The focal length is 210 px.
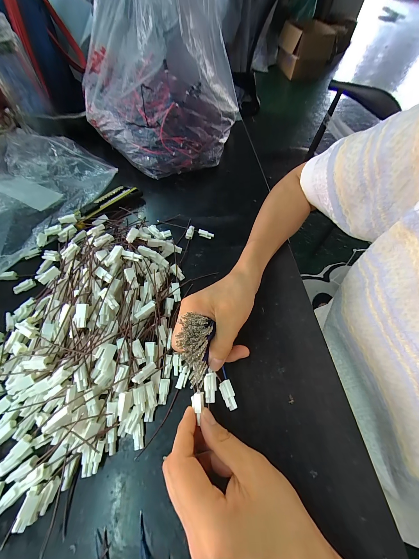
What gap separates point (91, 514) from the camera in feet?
0.61

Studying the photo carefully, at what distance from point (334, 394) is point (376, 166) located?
252 mm

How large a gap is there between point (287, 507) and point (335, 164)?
0.34 m

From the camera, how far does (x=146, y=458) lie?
0.20 metres

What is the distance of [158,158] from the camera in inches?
15.30

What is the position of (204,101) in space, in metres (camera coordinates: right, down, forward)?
(-0.009, -0.328, 0.389)

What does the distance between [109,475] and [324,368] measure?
25.1 centimetres

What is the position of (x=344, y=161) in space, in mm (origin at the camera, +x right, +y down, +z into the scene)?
(160, -139, 250)

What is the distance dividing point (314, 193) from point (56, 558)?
463 mm

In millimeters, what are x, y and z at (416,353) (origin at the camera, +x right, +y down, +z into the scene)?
(183, 65, 186)

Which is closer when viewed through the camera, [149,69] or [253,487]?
[253,487]

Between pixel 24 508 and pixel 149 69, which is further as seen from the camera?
pixel 149 69

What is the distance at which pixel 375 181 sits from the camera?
0.23 meters

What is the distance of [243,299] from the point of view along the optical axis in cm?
21.2

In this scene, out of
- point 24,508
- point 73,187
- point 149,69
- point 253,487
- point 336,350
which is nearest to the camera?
point 253,487

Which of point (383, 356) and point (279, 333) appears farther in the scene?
point (279, 333)

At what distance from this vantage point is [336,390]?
0.24 m

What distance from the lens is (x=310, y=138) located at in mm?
2173

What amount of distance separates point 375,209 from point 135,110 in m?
0.40

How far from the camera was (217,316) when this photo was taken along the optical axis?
0.21m

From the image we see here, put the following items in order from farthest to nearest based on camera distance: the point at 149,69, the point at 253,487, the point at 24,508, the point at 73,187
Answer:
the point at 73,187 > the point at 149,69 > the point at 24,508 > the point at 253,487

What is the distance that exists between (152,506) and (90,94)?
1.922ft

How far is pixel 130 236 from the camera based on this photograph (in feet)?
0.91
